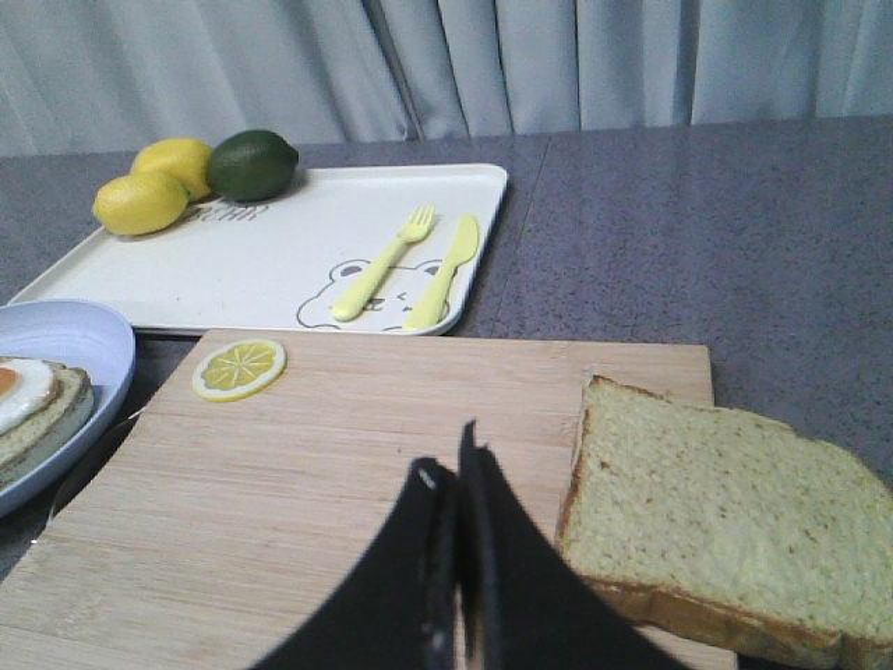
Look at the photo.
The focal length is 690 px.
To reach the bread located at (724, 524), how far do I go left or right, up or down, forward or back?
11.2cm right, 10.8cm down and 13.9cm forward
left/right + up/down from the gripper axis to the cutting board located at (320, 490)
6.7cm left and 13.4cm down
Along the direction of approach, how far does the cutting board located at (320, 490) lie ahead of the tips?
20.0cm
